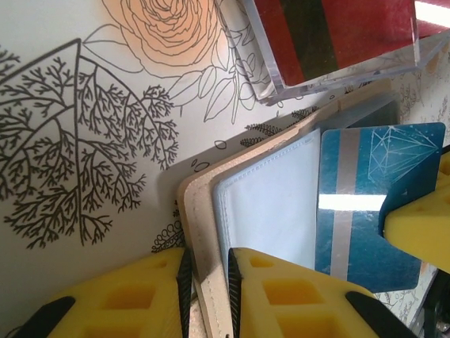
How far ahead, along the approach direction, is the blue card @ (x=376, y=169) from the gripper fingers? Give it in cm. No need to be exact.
5 cm
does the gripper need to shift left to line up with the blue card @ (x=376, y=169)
No
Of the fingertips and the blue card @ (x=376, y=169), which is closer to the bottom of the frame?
The fingertips
